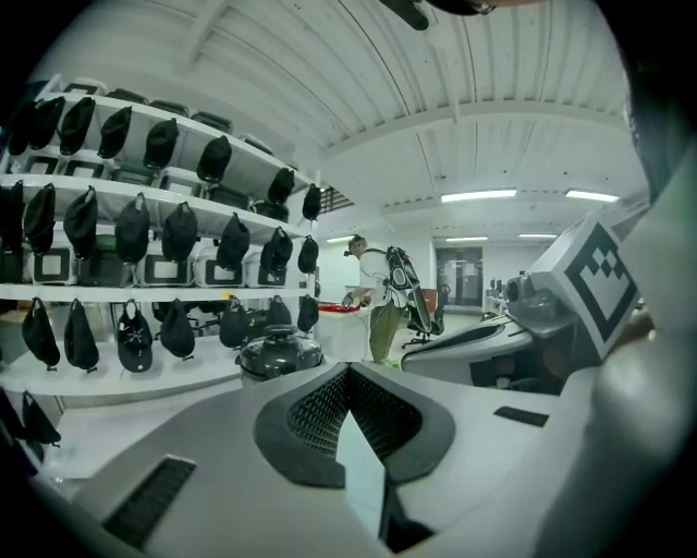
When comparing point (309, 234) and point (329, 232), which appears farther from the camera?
point (329, 232)

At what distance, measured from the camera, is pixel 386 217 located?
3.749 metres

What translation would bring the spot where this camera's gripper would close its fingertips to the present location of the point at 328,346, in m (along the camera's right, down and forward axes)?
(-0.213, 0.648, 1.588)

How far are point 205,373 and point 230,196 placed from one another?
999mm

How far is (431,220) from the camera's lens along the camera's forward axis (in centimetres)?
398.1

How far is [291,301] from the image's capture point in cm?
145.8

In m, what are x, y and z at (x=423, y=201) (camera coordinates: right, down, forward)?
(1.588, -1.683, 3.081)

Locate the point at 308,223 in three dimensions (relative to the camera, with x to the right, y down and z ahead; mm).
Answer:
(-307, -455, 1250)

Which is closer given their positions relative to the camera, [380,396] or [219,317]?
[380,396]

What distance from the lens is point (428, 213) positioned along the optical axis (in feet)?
11.490

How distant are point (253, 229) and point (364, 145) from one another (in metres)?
1.667

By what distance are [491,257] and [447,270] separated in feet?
4.983

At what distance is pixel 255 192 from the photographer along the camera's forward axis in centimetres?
122.4

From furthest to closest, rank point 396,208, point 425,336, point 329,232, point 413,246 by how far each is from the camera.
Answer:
point 329,232 > point 413,246 > point 396,208 > point 425,336

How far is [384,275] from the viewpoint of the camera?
151.2 cm

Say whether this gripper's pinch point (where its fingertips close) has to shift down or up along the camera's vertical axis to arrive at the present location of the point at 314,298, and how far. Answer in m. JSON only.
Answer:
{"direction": "down", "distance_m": 0.072}

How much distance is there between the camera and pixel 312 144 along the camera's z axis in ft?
5.752

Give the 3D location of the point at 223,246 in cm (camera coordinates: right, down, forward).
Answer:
(-57.2, -15.9, 65.1)

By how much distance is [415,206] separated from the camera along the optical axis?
3.182 meters

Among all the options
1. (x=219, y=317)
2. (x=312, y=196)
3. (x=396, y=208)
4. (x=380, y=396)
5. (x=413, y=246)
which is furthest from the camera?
(x=413, y=246)

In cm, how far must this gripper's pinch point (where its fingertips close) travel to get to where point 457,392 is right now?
6.8

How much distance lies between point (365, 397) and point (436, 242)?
5848 mm

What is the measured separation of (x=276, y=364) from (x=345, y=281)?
4342 mm

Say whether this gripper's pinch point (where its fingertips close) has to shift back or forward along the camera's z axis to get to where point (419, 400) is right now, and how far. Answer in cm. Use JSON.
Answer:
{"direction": "back", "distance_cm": 5.6}

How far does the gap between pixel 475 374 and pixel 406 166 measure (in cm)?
290.1

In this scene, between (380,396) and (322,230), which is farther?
(322,230)

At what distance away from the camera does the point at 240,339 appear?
71.4 centimetres
